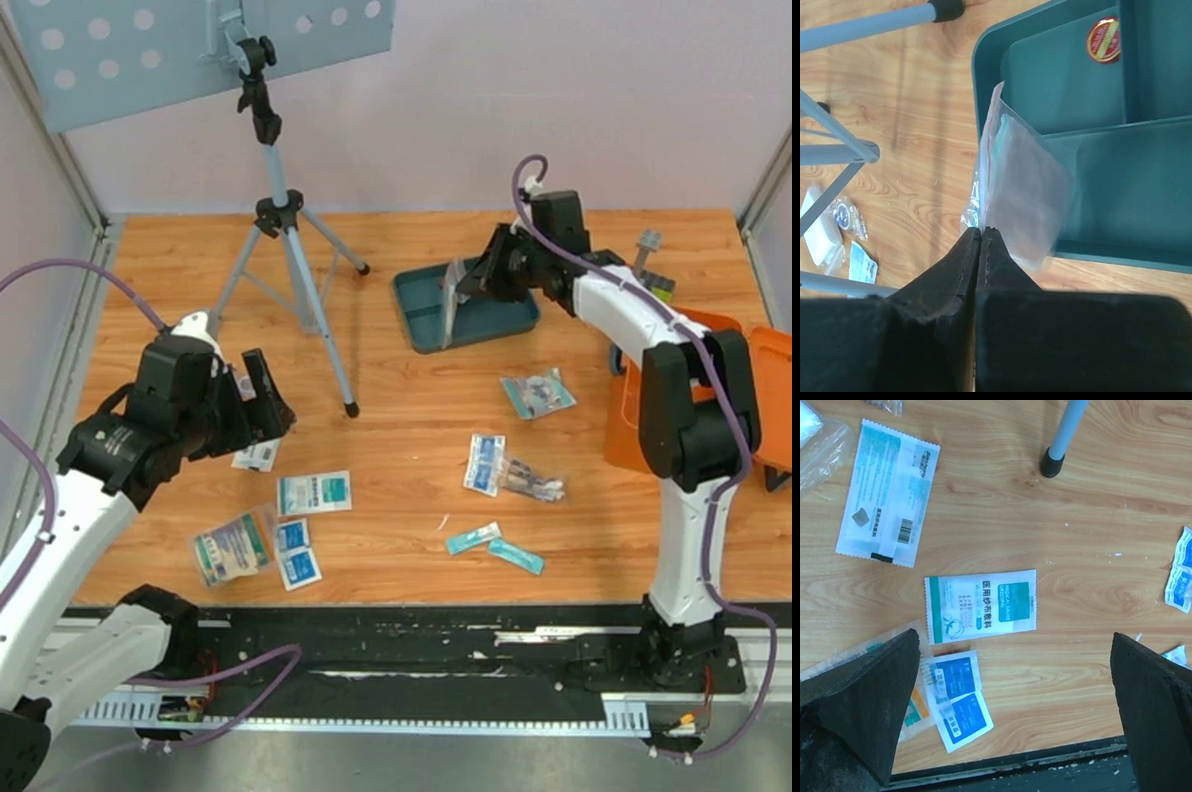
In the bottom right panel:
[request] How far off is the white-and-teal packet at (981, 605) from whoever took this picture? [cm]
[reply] 32.1 cm
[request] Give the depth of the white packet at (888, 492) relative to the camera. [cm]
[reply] 27.6 cm
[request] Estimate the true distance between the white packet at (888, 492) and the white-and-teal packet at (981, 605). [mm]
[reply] 121 mm
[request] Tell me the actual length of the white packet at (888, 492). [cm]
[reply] 10.1 cm
